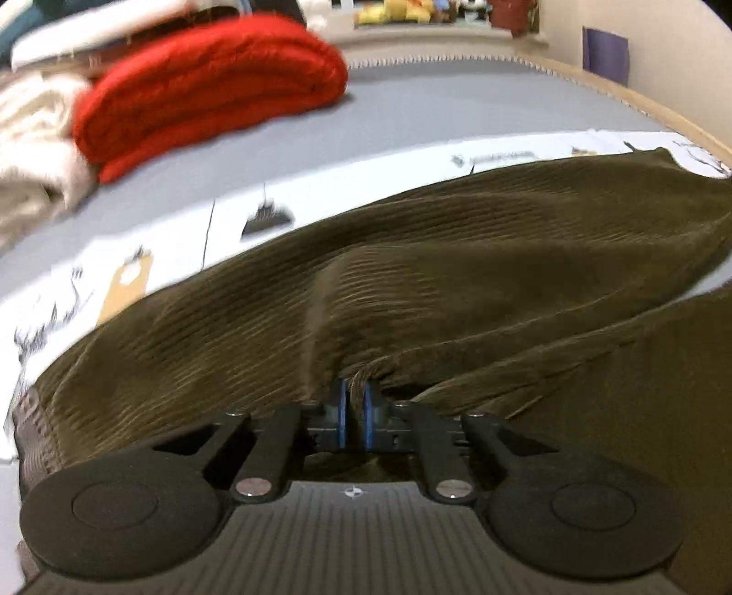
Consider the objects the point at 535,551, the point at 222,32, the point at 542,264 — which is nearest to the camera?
the point at 535,551

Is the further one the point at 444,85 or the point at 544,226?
the point at 444,85

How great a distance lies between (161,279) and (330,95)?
1.705ft

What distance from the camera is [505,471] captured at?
6.3 centimetres

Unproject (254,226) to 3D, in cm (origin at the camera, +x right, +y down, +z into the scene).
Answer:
(-10.4, -8.3, 33.2)

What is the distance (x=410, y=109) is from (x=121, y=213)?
0.531 metres

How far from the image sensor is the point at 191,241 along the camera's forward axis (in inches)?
13.11

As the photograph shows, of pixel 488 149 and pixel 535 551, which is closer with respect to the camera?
pixel 535 551

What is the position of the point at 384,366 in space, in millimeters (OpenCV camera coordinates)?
(13, 27, 153)

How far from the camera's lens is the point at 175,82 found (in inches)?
18.11

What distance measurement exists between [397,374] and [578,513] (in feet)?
0.364

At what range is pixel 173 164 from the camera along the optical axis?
547mm

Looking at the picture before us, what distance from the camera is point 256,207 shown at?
358 mm

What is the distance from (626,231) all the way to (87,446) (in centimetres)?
39.9

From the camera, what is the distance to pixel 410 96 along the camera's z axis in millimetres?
611

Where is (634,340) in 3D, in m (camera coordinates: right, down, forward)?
(0.162, 0.019, 0.147)

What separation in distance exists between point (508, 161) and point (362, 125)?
25.8 cm

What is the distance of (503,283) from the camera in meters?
0.168

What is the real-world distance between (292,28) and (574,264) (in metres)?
0.703

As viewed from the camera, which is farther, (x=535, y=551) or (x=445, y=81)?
(x=445, y=81)

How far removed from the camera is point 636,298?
0.159 metres

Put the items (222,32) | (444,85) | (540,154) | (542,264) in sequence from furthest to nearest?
1. (444,85)
2. (222,32)
3. (540,154)
4. (542,264)

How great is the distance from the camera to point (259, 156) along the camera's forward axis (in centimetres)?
47.3
